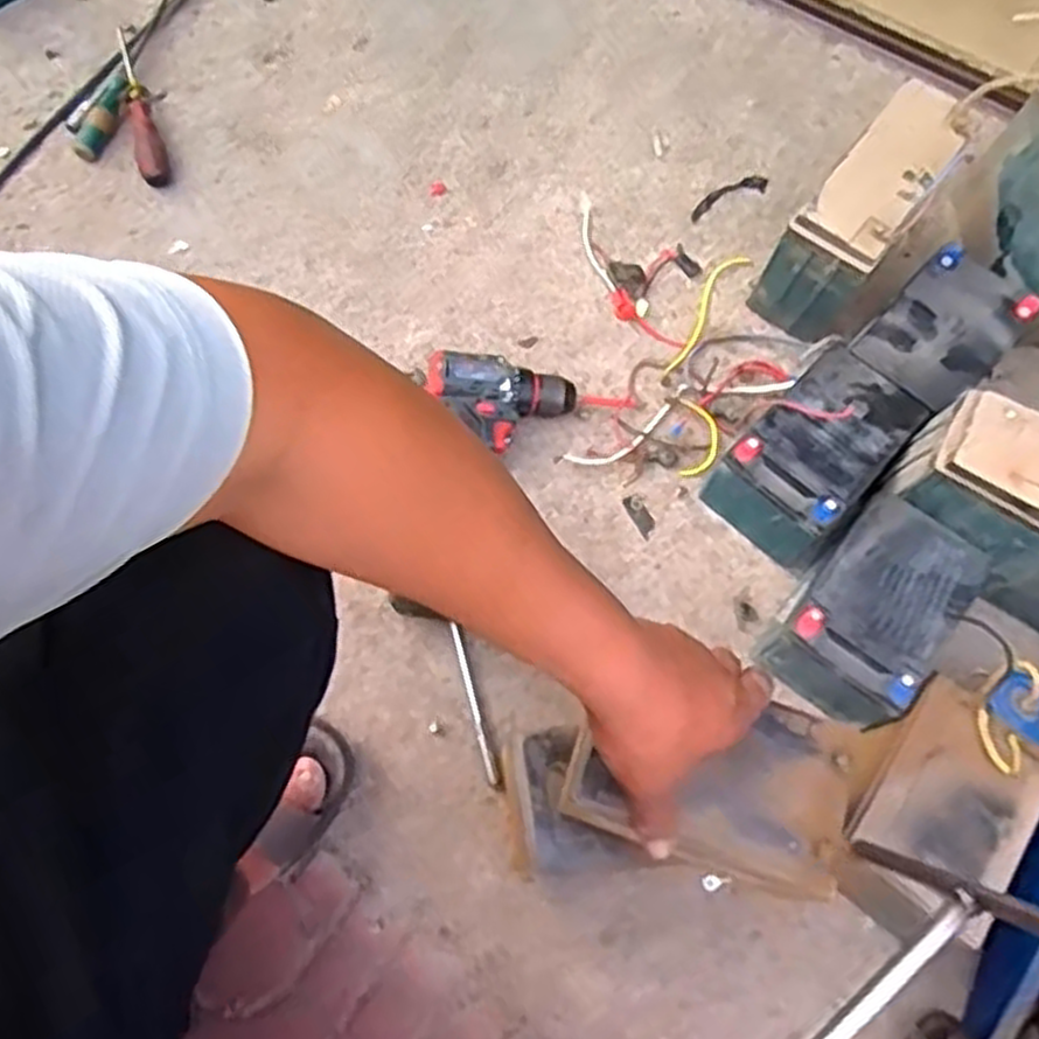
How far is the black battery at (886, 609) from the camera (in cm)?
70.8
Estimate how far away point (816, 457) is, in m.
0.72
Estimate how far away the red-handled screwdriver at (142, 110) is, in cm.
99.5
